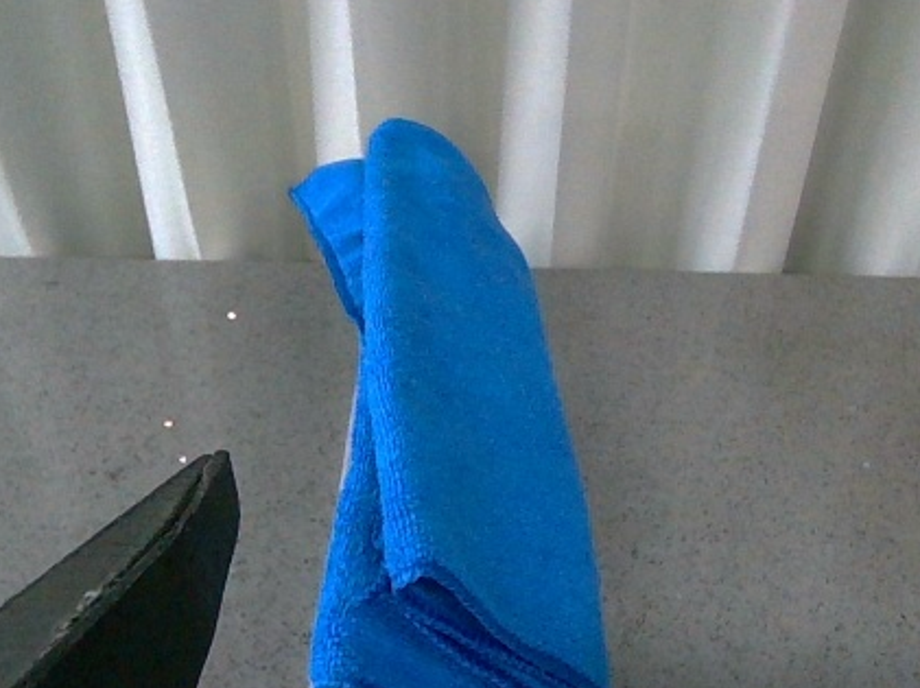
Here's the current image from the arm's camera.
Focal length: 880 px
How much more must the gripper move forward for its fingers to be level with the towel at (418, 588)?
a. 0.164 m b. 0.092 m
b
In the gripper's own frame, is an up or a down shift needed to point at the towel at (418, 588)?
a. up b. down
b
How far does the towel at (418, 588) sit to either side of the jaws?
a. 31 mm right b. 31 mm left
b
